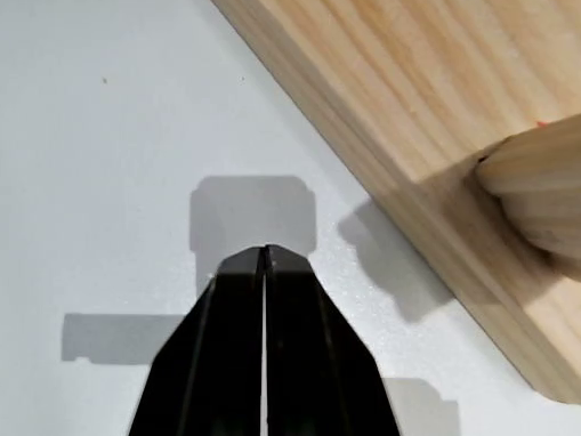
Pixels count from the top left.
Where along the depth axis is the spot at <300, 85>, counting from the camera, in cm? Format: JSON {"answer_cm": 12.4}
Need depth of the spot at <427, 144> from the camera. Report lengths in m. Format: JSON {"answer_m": 0.110}
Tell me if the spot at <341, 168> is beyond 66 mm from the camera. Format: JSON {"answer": true}
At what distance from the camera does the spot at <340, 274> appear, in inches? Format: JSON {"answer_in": 5.1}
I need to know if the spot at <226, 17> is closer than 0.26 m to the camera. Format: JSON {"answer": true}
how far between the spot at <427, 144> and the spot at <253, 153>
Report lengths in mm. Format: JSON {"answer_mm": 60}
